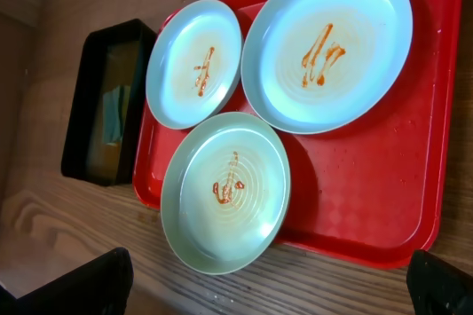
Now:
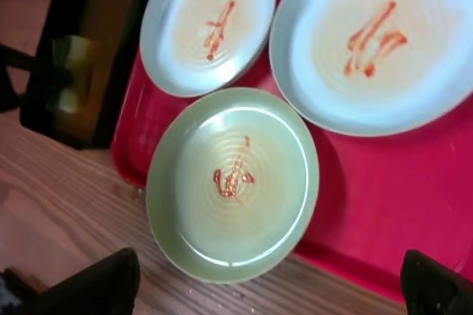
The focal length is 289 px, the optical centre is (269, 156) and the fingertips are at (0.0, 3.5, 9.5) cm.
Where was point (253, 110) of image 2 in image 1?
[237, 130]
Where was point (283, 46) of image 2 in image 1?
[253, 75]
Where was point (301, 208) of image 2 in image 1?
[282, 202]
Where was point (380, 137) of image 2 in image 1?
[334, 130]
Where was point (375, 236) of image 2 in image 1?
[345, 215]
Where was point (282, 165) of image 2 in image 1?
[264, 170]
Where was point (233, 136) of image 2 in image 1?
[225, 153]
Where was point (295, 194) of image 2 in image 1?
[277, 192]
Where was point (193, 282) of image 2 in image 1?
[209, 284]
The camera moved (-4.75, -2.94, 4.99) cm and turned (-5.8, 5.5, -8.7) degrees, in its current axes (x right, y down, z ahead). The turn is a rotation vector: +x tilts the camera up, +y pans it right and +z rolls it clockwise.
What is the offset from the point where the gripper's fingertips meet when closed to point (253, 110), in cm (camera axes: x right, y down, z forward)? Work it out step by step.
Match in image 1: (237, 130)
Lens distortion: small
Without the rotation = (237, 130) rotated by (5.8, -5.5, 8.7) degrees = (215, 93)
Shift in x = 215 - 253 = -38 px
Pixels from centre = 215 - 269 = -54 px
Depth = (focal length * move right - pixels from centre * move ahead) / shift = (289 * (-4.75) - (-54) * 4.99) / (-38) = (-1372.75 - (-269.46)) / (-38) = -1103.29 / (-38) = 29.0 cm
Right of the camera = (x - centre x) * depth / focal length = (253 - 269) * 29.0 / 289 = -1.6 cm
Down from the camera = (y - centre y) * depth / focal length = (110 - 156) * 29.0 / 289 = -4.6 cm
Offset = (right, down, depth) - fingertips = (-1.6, -4.6, 29.0) - (0.0, 3.5, 9.5) = (-1.6, -8.1, 19.5) cm
Would the fingertips close on that exact spot? no
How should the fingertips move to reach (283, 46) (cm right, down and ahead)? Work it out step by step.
Match in image 1: (253, 75)
Lens distortion: small
Without the rotation = (253, 75) rotated by (5.8, -5.5, 8.7) degrees = (239, 38)
Shift in x = 239 - 283 = -44 px
Pixels from centre = 239 - 269 = -30 px
Depth = (focal length * move right - pixels from centre * move ahead) / shift = (289 * (-4.75) - (-30) * 4.99) / (-44) = (-1372.75 - (-149.7)) / (-44) = -1223.05 / (-44) = 27.8 cm
Right of the camera = (x - centre x) * depth / focal length = (283 - 269) * 27.8 / 289 = 1.3 cm
Down from the camera = (y - centre y) * depth / focal length = (46 - 156) * 27.8 / 289 = -10.6 cm
Offset = (right, down, depth) - fingertips = (1.3, -10.6, 27.8) - (0.0, 3.5, 9.5) = (1.3, -14.1, 18.3) cm
Would the fingertips close on that exact spot? no
